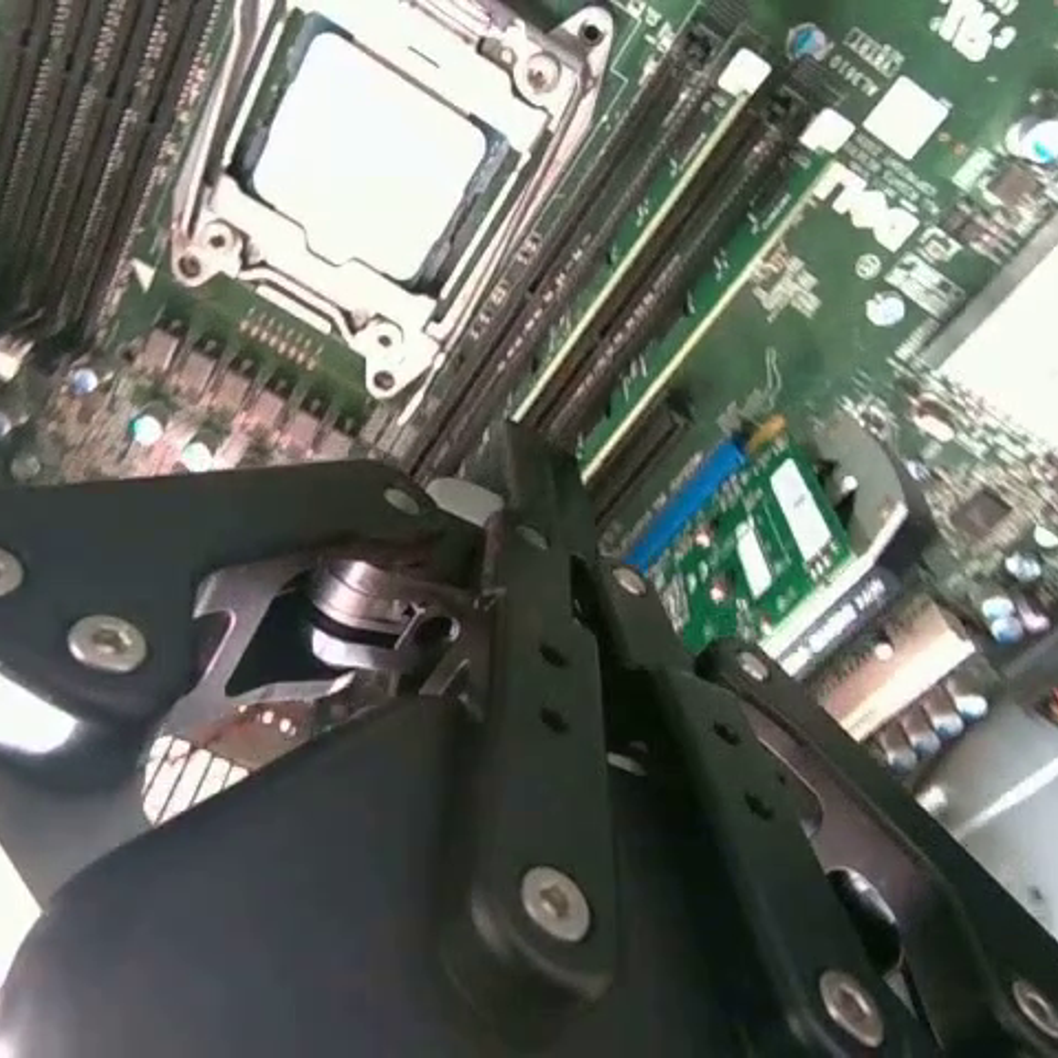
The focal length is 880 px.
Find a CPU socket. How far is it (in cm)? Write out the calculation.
Location: (386, 142)
Edge pixels: (229, 49), (529, 226)
Size in pixels = sqrt((529 - 229)^2 + (226 - 49)^2) = 348 px
True size: about 7.6 cm
Distance from the camera = focal length * true size / size in pixels = 880 * 7.6 / 348 = 19.2 cm
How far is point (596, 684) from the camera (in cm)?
9.5
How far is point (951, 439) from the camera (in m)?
0.223
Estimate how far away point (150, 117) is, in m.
0.199
